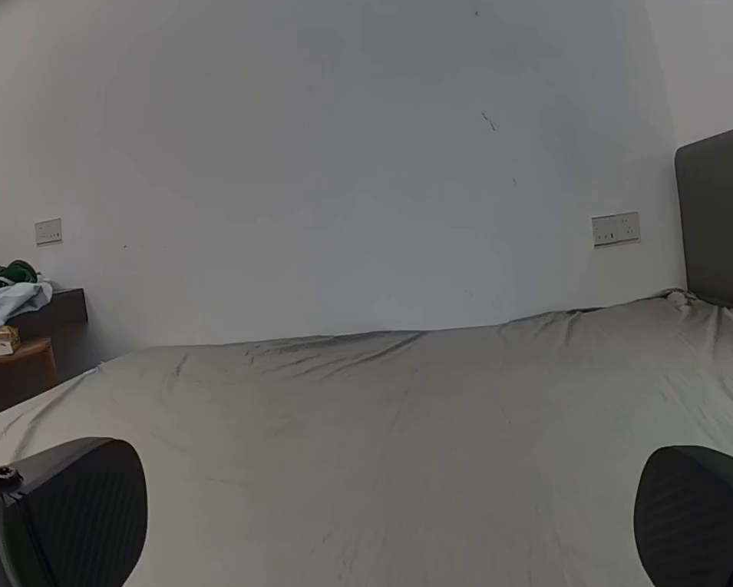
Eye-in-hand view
(1) The surface at (289,376) is how far from the surface at (563,0)?
Solution: around 151.3 cm
(2) The surface at (539,214) is how far from the surface at (77,403)?
Solution: around 145.3 cm
(3) The surface at (622,466) is how far from the surface at (147,442)?
Solution: around 79.7 cm
